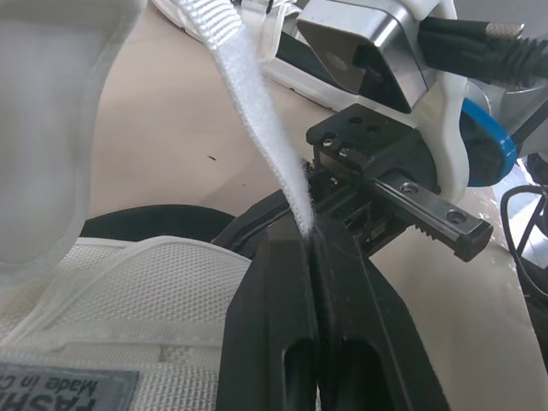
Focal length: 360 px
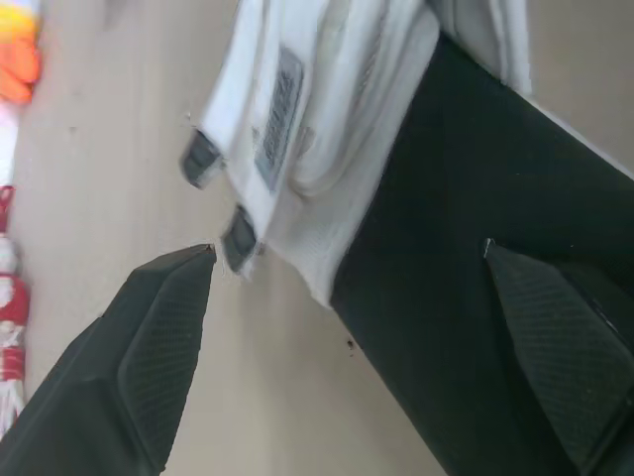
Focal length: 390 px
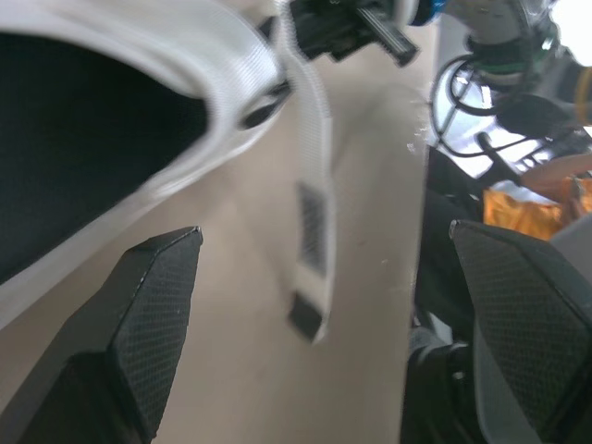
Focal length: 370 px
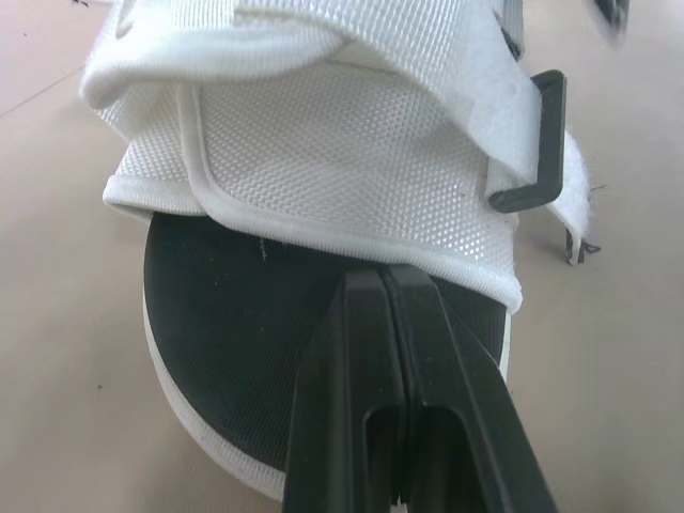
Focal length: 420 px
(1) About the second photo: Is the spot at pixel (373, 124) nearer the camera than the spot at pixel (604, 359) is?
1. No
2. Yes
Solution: 1
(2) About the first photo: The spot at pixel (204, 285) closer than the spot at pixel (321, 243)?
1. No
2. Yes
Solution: 1
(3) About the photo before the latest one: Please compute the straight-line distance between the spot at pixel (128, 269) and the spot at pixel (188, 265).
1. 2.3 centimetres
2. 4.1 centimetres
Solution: 1
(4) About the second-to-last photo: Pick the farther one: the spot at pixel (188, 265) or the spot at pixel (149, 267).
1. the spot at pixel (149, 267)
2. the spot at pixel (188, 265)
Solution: 2
